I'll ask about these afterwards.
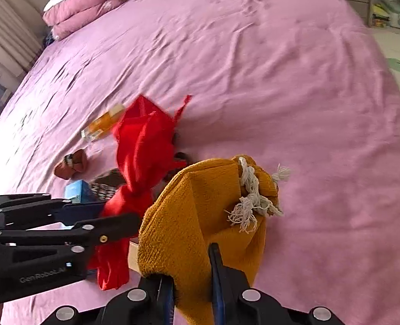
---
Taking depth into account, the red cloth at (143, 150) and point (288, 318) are 144 mm apart.
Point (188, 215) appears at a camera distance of 100 mm.
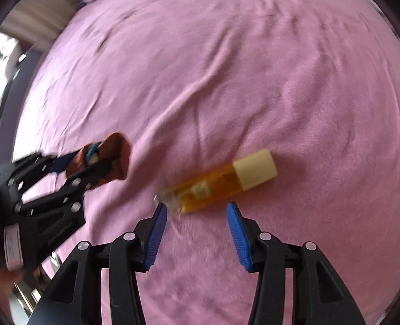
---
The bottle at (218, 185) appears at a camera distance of 143 mm.
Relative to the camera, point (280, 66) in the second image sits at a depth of 156 mm.
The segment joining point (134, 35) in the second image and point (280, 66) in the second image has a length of 281 mm.
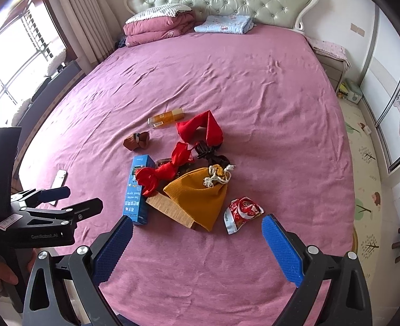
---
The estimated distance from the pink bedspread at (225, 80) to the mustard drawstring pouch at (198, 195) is 505 mm.
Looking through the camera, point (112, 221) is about 379 mm away.
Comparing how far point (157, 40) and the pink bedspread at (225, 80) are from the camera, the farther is point (157, 40).
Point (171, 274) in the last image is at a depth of 292 mm.
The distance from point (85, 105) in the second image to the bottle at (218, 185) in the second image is 292 mm.
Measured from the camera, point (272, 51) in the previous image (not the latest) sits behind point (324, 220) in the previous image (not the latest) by 28 mm.
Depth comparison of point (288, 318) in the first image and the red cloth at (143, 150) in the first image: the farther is the red cloth at (143, 150) in the first image.
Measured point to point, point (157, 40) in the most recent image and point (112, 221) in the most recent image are 1565 mm apart.
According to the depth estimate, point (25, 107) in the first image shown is 927 mm from the camera.
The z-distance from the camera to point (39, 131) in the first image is 690 mm.
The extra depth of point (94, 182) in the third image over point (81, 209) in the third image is 328 mm.
